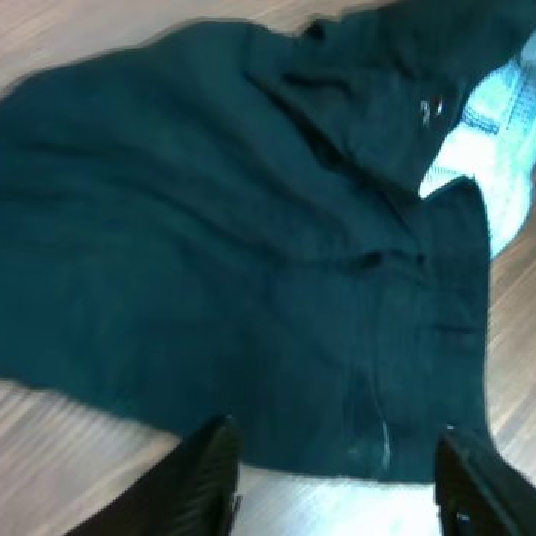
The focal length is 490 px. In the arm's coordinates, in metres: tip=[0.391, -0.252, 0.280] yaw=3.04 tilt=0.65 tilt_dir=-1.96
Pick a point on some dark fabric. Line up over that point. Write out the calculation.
Dark fabric: at (192, 265)
Where the gripper would land: (259, 373)
Gap right in the image ≈ -0.051 m
Gap up in the image ≈ 0.077 m
Image right, in the arm's axes = (cos(yaw), sin(yaw)) = (cos(3.04), sin(3.04)) = (-0.995, 0.101)
Image up, in the arm's axes = (-sin(yaw), cos(yaw)) = (-0.101, -0.995)
Move = gap right * image right + gap up * image up = -0.051 * (-0.995, 0.101) + 0.077 * (-0.101, -0.995) = (0.043, -0.082) m
Goal = tip + move = (0.391, -0.252) + (0.043, -0.082) = (0.434, -0.334) m
Length of the move = sqrt(0.043^2 + (-0.082)^2) = 0.093 m
Lined up to begin with (within 0.02 m)? 0.093 >= 0.02, so no
